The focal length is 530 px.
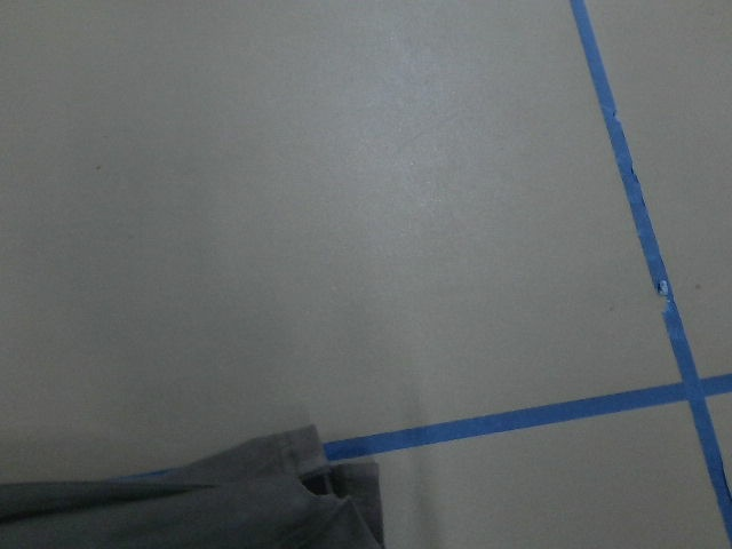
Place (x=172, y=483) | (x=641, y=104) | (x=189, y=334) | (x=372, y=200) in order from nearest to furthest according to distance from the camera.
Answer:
(x=172, y=483), (x=189, y=334), (x=372, y=200), (x=641, y=104)

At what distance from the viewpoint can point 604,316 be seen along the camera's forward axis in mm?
309

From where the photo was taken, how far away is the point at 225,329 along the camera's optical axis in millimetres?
302

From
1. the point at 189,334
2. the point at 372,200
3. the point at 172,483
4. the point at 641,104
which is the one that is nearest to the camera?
the point at 172,483

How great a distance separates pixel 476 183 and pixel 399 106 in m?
0.071

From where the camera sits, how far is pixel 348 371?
29.8 cm

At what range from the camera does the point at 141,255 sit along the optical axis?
1.023ft

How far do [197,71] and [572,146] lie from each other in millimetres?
246

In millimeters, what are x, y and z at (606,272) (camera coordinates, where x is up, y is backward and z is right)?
(0, -316, 143)

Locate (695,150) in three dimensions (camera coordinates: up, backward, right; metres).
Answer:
(0.078, -0.338, 0.210)

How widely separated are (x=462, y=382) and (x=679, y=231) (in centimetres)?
16.5

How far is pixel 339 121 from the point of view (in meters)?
0.337

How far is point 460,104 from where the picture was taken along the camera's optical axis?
1.122ft

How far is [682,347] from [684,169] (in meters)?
0.113

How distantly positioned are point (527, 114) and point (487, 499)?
0.768 feet

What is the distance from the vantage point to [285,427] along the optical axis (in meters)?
0.289

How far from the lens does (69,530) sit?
0.271 m

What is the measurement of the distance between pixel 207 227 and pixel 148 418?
0.371 feet

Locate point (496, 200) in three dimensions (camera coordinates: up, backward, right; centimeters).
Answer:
(4.4, -32.6, 8.0)

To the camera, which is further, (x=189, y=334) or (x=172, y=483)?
(x=189, y=334)

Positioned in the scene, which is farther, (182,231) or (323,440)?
(182,231)

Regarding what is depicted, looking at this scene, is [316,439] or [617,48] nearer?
[316,439]

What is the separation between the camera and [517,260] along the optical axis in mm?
316
